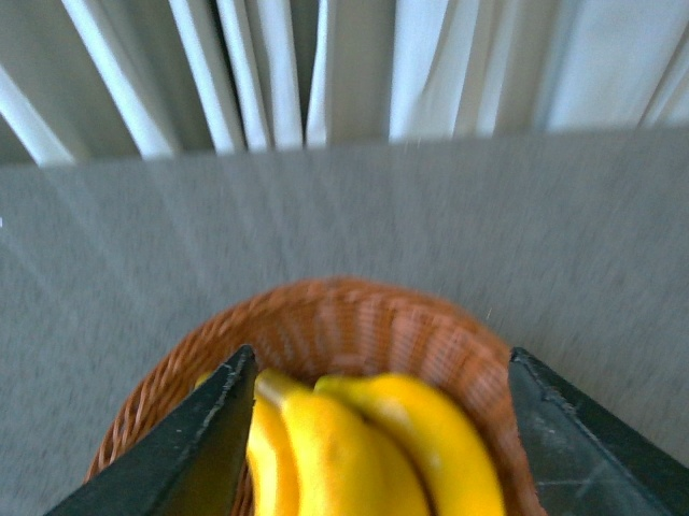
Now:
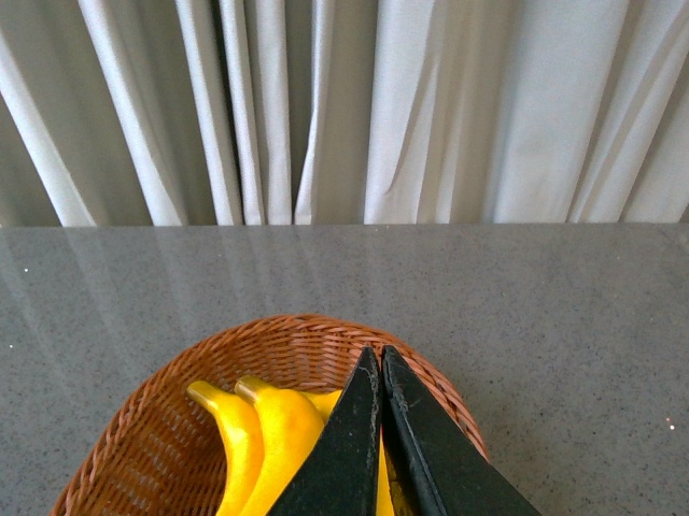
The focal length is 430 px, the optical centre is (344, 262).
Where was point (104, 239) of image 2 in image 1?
[87, 178]
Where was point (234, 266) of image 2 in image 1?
[239, 203]
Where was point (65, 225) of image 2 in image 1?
[38, 161]
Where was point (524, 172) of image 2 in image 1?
[595, 61]
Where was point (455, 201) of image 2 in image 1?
[503, 105]
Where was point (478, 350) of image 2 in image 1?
[544, 301]
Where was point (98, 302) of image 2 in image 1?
[87, 259]
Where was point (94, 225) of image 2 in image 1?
[71, 159]
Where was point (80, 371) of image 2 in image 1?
[74, 348]
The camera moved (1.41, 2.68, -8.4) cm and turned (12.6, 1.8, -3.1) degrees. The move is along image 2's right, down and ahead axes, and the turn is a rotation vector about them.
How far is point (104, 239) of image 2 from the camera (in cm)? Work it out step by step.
In image 1: (87, 178)
Lens distortion: small
Corrected for the turn = (87, 178) rotated by (-12.6, -1.8, 3.1) degrees = (77, 259)
Disparity in x = 77 − 104 = -27 px
Pixels from centre = 77 − 344 = -267 px
Depth = (focal length × move right − pixels from centre × move ahead) / disparity = (430 × 1.41 − (-267) × (-8.4)) / (-27) = (606.3 − 2242.8) / (-27) = -1636.5 / (-27) = 60.6 cm
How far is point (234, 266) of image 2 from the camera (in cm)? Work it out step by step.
In image 1: (239, 203)
Lens distortion: small
Corrected for the turn = (239, 203) rotated by (-12.6, -1.8, 3.1) degrees = (226, 292)
Disparity in y = 292 − 266 = 26 px
Pixels from centre = 292 − 262 = 30 px
Depth = (focal length × move down − pixels from centre × move ahead) / disparity = (430 × 2.68 − 30 × (-8.4)) / 26 = (1152.4 − (-252)) / 26 = 1404.4 / 26 = 54.0 cm
